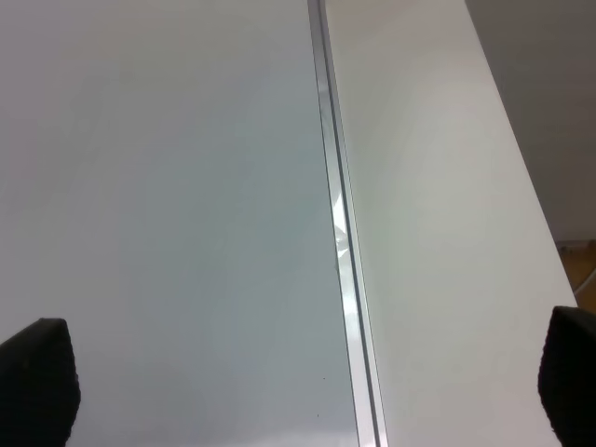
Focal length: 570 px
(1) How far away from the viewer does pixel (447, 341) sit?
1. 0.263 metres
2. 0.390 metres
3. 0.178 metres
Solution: 2
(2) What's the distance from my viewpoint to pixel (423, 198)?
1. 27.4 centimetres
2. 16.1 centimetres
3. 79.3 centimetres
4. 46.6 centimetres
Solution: 4
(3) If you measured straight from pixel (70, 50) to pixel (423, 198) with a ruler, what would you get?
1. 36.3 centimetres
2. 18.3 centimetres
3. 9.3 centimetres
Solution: 1
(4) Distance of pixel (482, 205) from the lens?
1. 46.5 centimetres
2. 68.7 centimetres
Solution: 1
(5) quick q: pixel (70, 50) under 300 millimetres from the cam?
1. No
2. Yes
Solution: 1
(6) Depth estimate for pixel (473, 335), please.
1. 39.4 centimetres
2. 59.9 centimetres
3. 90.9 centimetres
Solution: 1
